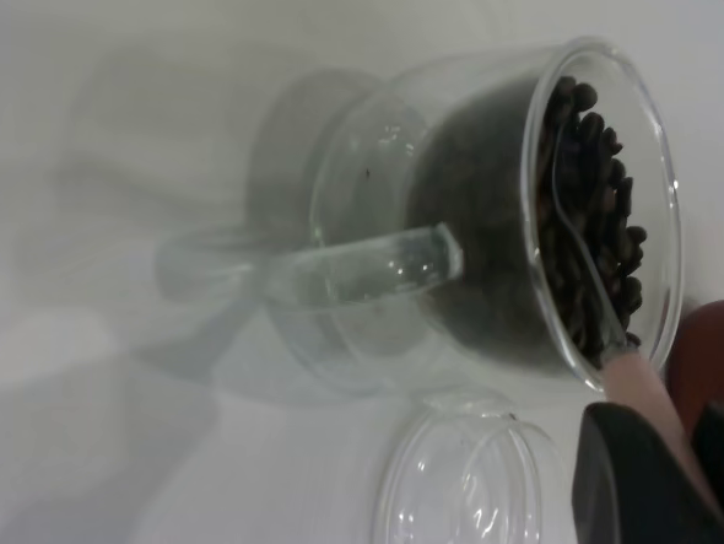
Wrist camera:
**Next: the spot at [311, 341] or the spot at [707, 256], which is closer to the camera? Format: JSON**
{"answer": "spot at [311, 341]"}

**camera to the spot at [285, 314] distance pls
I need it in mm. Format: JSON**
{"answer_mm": 212}

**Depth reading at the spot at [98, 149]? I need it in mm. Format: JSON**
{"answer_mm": 175}

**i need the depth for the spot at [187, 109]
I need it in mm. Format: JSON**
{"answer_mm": 194}

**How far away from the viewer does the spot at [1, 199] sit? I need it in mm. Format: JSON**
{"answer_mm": 158}

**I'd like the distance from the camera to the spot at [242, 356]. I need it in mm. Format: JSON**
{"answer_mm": 200}

